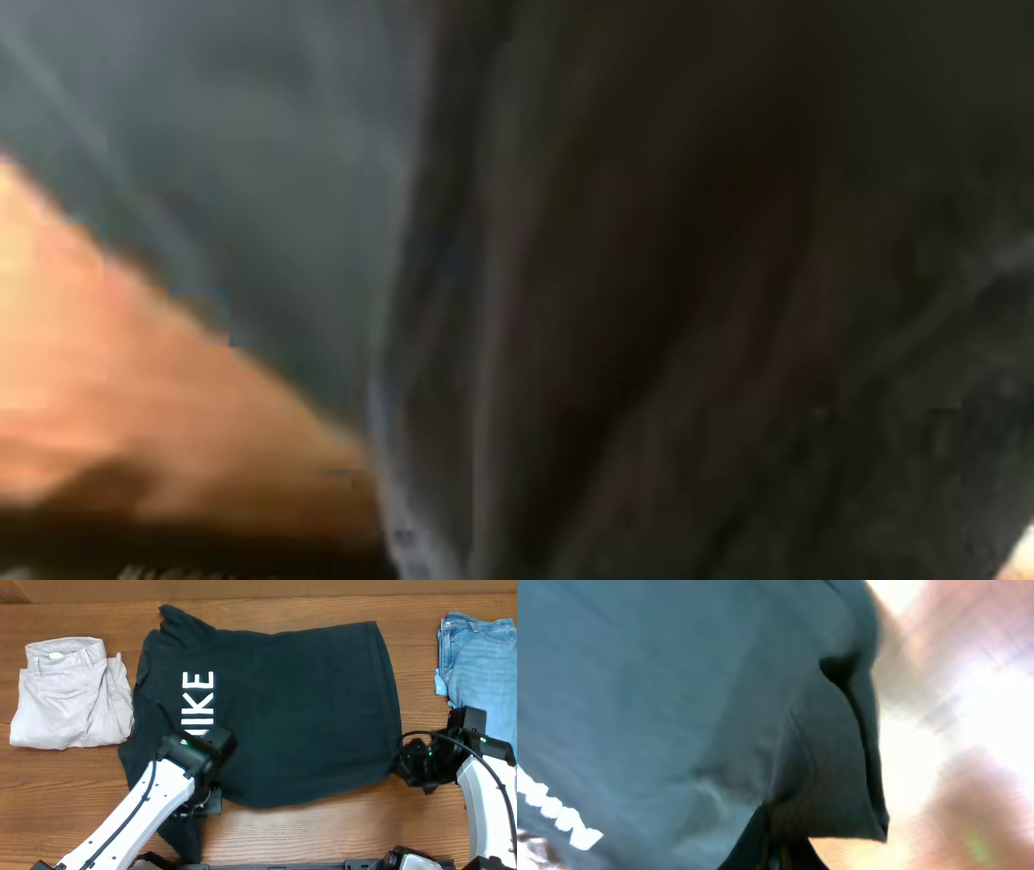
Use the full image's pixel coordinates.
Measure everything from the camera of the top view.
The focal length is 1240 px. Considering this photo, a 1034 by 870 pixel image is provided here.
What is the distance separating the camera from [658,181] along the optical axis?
176 millimetres

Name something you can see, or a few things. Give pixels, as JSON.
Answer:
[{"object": "cloth", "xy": [825, 250]}]

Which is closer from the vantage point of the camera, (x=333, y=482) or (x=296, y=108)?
(x=296, y=108)

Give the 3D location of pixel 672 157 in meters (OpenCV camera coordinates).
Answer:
(0.022, -0.018, 0.176)

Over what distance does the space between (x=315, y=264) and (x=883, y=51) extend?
9.6cm

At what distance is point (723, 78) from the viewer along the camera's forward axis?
0.173m

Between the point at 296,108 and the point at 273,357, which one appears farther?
the point at 273,357

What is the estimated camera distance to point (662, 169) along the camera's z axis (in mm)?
176

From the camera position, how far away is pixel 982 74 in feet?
0.555

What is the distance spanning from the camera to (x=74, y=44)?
0.662 feet

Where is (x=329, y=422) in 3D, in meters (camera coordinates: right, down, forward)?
(-0.035, 0.025, 0.239)

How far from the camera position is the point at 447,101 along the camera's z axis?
0.611 feet

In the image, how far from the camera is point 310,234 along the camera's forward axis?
0.672 ft

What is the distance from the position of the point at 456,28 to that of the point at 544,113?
18mm

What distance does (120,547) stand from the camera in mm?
245

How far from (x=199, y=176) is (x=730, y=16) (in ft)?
0.296
